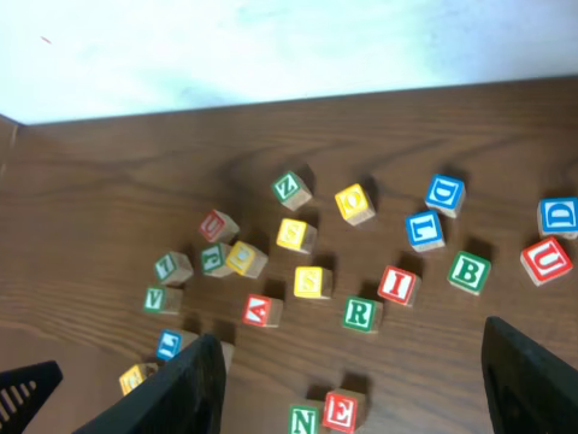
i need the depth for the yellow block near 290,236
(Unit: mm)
425 millimeters

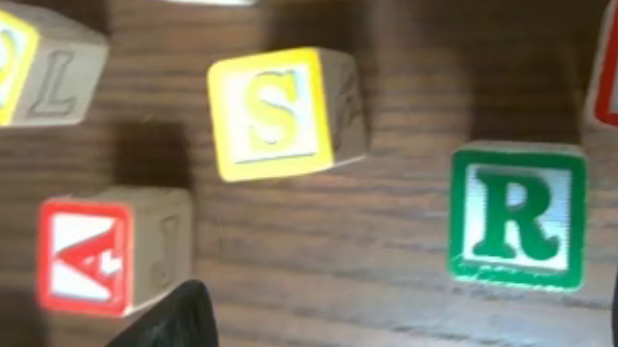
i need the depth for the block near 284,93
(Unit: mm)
152 millimeters

